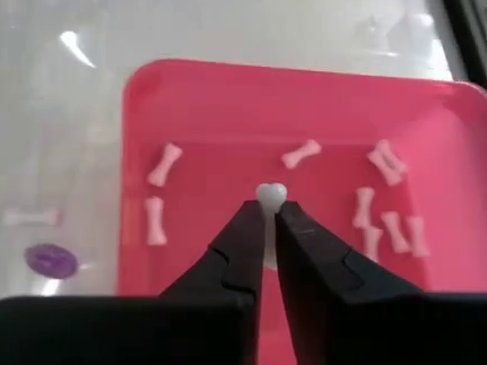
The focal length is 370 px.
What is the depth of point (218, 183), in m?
0.207
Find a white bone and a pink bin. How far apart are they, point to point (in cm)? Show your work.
White bone: pixel (271, 194), depth ≈ 10.5 cm
Pink bin: pixel (222, 94), depth ≈ 17.4 cm
Gap in the image plane ≈ 4.4 cm
Depth gap = 17.4 − 10.5 = 6.9 cm
Straight-line distance = √(gap in the image plane² + depth gap²) = √(4.4² + 6.9²) = 8.2 cm
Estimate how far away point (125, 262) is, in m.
0.148
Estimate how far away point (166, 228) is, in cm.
19.3
